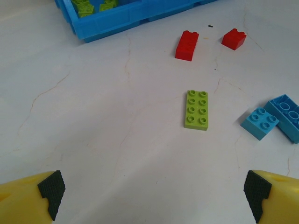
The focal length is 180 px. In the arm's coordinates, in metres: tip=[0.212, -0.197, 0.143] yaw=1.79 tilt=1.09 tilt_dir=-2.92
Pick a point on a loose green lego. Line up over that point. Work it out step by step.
Loose green lego: at (196, 109)
Spot straight below the gripper: (153, 215)
Error right in the picture ≈ 0.063 m
Error up in the picture ≈ 0.132 m
Picture right, in the arm's axes = (cos(yaw), sin(yaw)) = (cos(1.79), sin(1.79)) = (-0.217, 0.976)
Picture up, in the arm's axes = (-sin(yaw), cos(yaw)) = (-0.976, -0.217)
Move = error right × picture right + error up × picture up = 0.063 × (-0.217, 0.976) + 0.132 × (-0.976, -0.217) = (-0.143, 0.033) m
Target = tip + move = (0.212, -0.197) + (-0.143, 0.033) = (0.069, -0.164) m
Length of the move = √((-0.143)² + 0.033²) = 0.147 m
Lined up before the move (within 0.02 m)? 0.147 ≥ 0.02, so no
